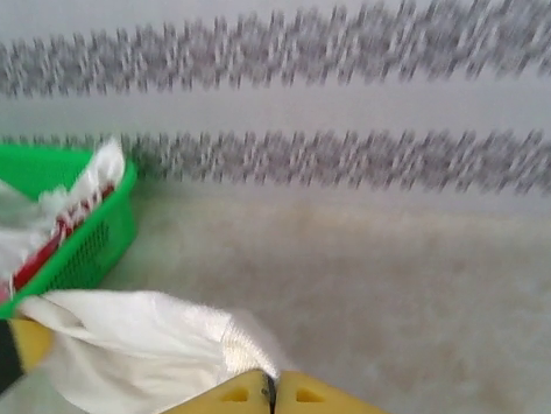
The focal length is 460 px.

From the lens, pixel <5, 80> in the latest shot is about 23 in away.
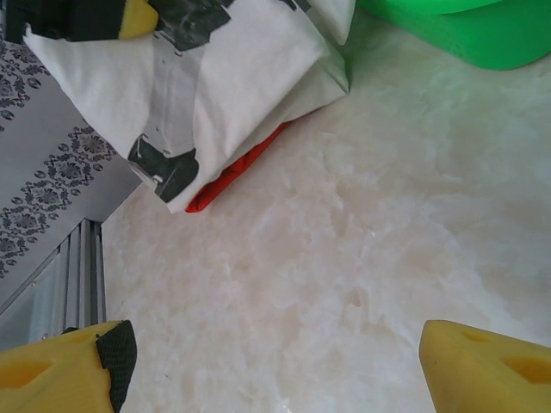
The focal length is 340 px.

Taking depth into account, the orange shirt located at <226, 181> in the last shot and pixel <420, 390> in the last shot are 11 in apart.
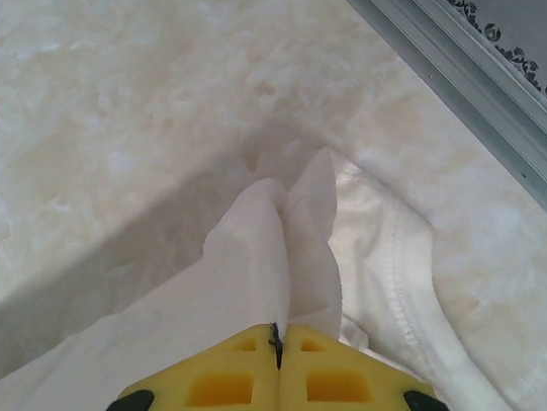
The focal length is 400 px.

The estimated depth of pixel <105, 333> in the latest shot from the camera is 10 in.
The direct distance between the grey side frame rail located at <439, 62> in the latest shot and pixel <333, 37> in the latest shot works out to 3 in.
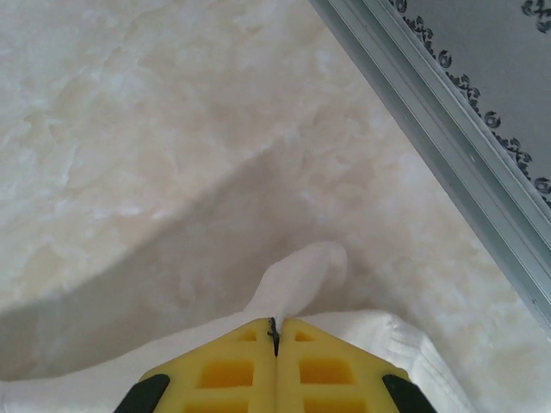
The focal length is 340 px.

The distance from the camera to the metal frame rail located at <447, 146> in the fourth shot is 9 in.
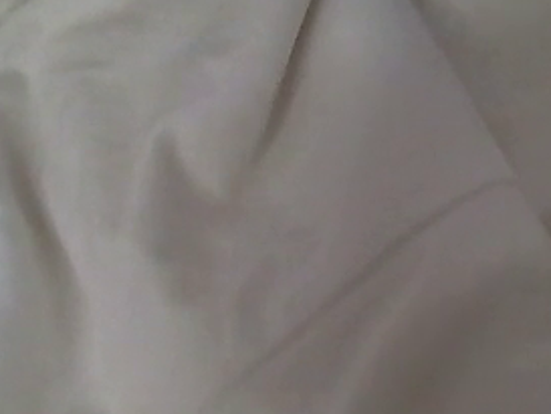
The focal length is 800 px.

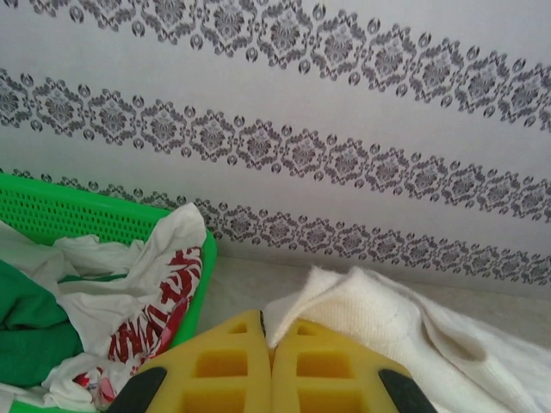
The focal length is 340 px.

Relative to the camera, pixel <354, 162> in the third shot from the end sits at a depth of 9 in.
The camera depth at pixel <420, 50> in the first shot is 17 in.
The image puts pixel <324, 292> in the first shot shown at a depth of 19 in.
